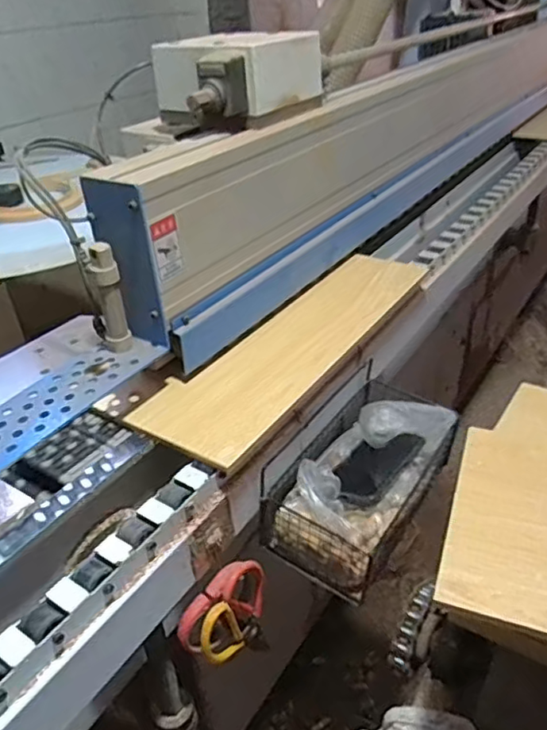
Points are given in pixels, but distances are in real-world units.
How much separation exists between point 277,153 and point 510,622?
1.879 ft

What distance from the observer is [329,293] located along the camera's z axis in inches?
32.63

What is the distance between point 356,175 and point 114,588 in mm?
673

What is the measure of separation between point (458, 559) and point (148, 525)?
0.867 ft

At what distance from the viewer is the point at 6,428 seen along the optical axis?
0.534 metres

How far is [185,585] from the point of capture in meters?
0.550

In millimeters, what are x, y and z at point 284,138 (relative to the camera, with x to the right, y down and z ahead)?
(14, -285, 733)

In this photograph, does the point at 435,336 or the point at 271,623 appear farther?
the point at 435,336

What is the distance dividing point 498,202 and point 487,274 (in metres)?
0.536

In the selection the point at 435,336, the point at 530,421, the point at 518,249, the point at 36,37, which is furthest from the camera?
the point at 36,37

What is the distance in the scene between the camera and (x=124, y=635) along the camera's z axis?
0.517m

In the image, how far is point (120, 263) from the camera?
0.593 metres

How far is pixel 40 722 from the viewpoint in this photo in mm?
473

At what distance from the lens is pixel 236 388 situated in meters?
0.654

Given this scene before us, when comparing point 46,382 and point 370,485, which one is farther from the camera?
point 370,485

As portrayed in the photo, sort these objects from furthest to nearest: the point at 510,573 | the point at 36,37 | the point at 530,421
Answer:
the point at 36,37 > the point at 530,421 > the point at 510,573

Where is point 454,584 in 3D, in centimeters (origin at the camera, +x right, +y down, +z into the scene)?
(14.3, 17.3, 46.0)

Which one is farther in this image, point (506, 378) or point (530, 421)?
point (506, 378)

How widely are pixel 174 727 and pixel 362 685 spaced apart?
81.7 cm

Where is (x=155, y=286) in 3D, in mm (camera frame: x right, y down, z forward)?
(-120, -79, 589)

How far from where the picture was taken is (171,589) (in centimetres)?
53.8

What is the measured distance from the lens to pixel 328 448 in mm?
733

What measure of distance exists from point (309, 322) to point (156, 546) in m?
0.368
